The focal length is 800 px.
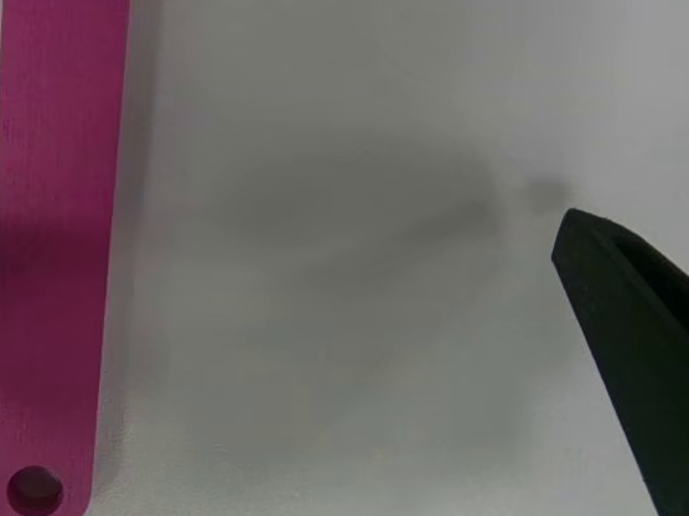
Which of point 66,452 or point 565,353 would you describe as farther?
point 565,353

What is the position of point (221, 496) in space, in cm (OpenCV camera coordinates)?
(-2.1, 4.1, 13.5)

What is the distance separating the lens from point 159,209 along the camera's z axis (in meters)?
0.12

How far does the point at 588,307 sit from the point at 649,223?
0.03m

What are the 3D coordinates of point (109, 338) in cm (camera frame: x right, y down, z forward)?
(-3.8, 1.3, 12.5)

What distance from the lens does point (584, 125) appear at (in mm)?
138

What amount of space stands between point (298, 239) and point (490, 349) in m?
0.04

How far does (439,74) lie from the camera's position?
131mm

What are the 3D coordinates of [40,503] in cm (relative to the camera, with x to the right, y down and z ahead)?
(-5.0, 4.0, 12.4)

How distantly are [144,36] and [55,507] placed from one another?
76 millimetres

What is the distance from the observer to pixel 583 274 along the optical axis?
0.12 metres

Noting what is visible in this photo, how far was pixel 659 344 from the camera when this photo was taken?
101 mm

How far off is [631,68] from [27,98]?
95 mm

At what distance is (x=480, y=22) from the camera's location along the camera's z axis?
0.13 m

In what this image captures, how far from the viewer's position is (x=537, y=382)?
145 millimetres

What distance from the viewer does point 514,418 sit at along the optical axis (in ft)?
0.48

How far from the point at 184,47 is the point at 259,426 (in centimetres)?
6.3

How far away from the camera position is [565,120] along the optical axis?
0.450 ft

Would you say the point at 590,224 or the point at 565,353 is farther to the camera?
the point at 565,353

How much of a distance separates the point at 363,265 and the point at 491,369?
29mm

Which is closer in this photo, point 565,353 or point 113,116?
point 113,116
